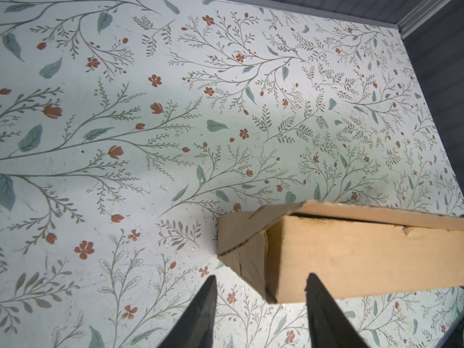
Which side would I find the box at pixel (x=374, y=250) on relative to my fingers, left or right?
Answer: Right
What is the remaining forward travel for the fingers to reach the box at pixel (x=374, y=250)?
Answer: 4.1 cm
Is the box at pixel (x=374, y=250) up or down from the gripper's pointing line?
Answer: Down
